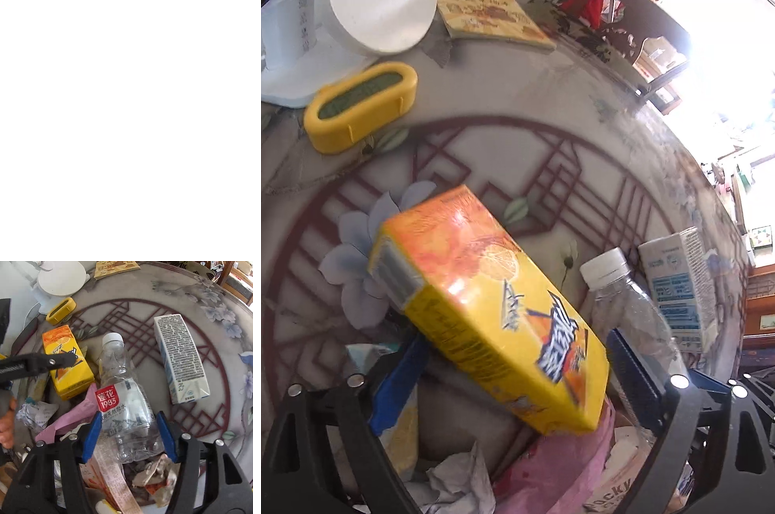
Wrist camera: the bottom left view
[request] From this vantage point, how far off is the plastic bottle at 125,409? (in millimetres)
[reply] That's 119 millimetres.
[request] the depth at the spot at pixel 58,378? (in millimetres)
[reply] About 155 millimetres from the camera.
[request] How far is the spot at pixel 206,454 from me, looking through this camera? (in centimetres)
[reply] Roughly 7 centimetres from the viewpoint.
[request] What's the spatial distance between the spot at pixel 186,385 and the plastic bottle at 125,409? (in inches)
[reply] About 3 inches.
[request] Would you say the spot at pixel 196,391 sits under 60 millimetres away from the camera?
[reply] nope
